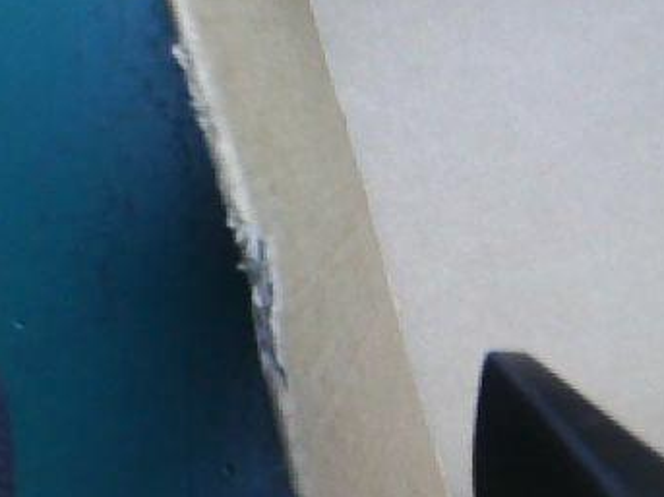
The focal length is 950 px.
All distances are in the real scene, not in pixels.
What distance separates the point at (486, 93) from the point at (266, 312)? Reply in plain English. -> The estimated distance from the point at (266, 312) to the point at (486, 93) is 5.3 inches.
For the point at (136, 207) and the point at (266, 312), whose distance to the camera is larger? Reply in plain English. -> Out of the point at (136, 207) and the point at (266, 312), the one further from the camera is the point at (136, 207).
What depth does the camera see the point at (506, 209) at? Reply in plain English. -> Seen from the camera, the point at (506, 209) lies at a depth of 10.4 inches.
Tell me the distance from the camera to the point at (248, 422). Reply in plain English. -> Along the camera's viewing axis, the point at (248, 422) is 10.4 inches out.
Would you say the point at (368, 455) is behind the point at (279, 292), depth-wise, from the camera's view? (yes/no) -> yes
Tell me the distance from the viewpoint to the point at (486, 93). Reply in plain English. -> The depth of the point at (486, 93) is 10.3 inches.
